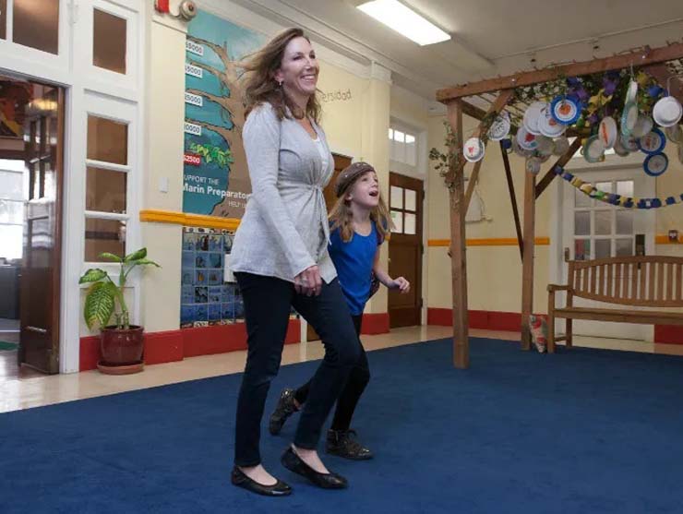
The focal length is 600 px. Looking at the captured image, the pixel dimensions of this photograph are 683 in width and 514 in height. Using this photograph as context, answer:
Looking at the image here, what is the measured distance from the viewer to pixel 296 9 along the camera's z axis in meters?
5.45

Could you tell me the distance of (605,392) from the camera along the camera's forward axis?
3.63 meters

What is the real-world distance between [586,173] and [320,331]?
596 cm

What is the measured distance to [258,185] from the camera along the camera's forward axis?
170 centimetres

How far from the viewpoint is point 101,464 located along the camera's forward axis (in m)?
2.15

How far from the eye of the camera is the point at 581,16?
543 cm

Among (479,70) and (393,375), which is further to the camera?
(479,70)

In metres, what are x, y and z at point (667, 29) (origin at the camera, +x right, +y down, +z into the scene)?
(3.04, -2.13, 5.63)

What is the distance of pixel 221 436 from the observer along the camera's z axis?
254 centimetres

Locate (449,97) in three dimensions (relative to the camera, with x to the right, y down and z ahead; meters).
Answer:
(0.84, -1.24, 4.70)

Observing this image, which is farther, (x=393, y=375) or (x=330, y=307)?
(x=393, y=375)

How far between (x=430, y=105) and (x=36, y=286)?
548 cm

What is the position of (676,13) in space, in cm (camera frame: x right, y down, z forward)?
(295, -215, 532)

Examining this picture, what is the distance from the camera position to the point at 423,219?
794cm

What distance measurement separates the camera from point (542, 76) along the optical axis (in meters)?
4.27

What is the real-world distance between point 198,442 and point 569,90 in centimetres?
343

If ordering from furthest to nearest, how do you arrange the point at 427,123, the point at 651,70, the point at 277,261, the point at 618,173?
the point at 427,123
the point at 618,173
the point at 651,70
the point at 277,261

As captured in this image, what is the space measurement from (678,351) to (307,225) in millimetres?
5097

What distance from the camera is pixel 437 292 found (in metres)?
7.95

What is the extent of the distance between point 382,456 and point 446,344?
3.58 meters

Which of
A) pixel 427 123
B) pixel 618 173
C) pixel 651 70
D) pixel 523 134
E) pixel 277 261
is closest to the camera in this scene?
pixel 277 261

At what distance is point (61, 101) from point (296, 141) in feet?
9.64

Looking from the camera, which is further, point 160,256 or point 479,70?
point 479,70
